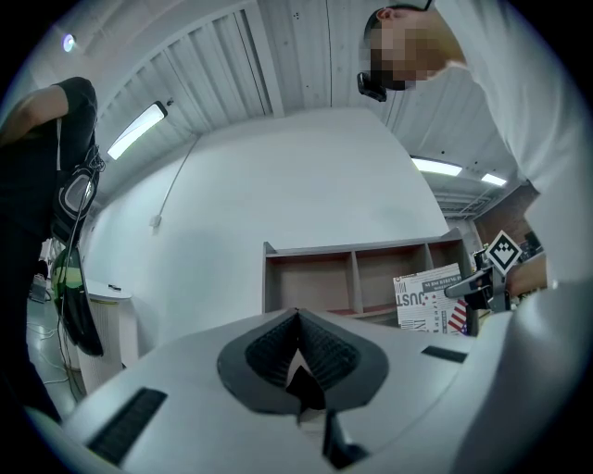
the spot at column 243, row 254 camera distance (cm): 51.8
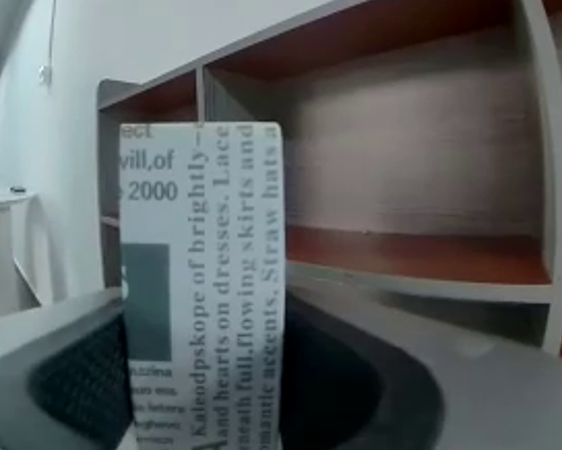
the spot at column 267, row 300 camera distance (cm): 9.2
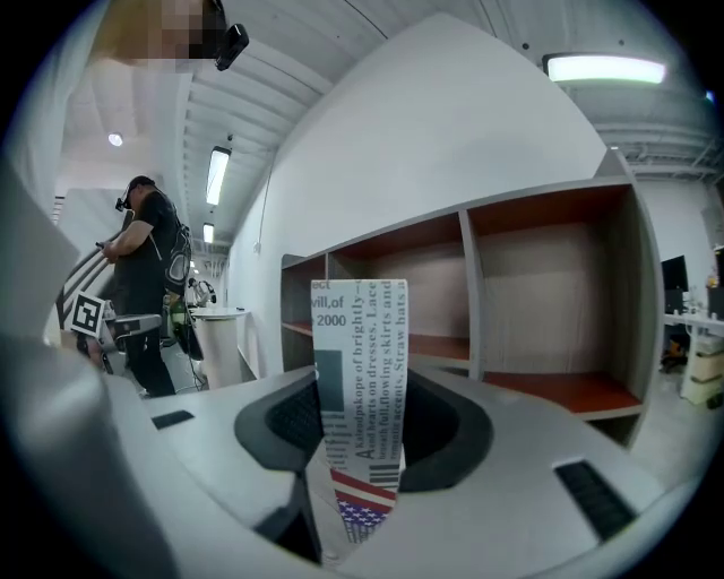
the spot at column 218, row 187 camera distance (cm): 182.7
